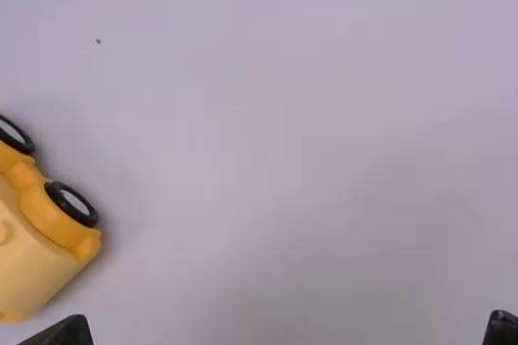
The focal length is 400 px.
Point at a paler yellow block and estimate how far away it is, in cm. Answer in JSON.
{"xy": [30, 235], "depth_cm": 15.6}
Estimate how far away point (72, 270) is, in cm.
17.5
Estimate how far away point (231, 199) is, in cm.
19.7
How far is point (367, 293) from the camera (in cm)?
19.1
